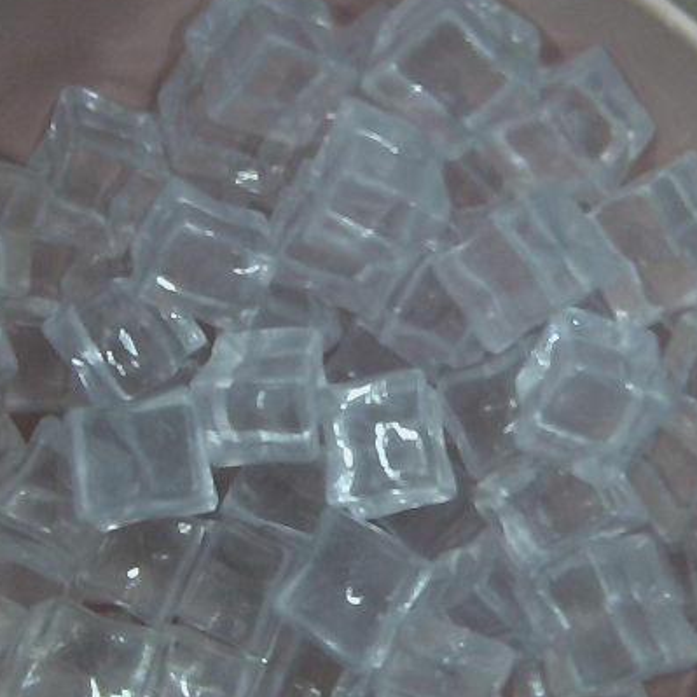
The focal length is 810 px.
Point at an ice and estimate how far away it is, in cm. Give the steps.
Location: (383, 425)
Edge pixels: (369, 379), (396, 511)
Size in pixels = sqrt((396 - 369)^2 + (511 - 379)^2) = 135 px
True size ≈ 2.7 cm
Depth = focal length * true size / size in pixels = 810 * 2.7 / 135 = 16.2 cm
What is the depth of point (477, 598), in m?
0.165
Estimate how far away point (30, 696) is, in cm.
15.5
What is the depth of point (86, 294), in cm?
15.9
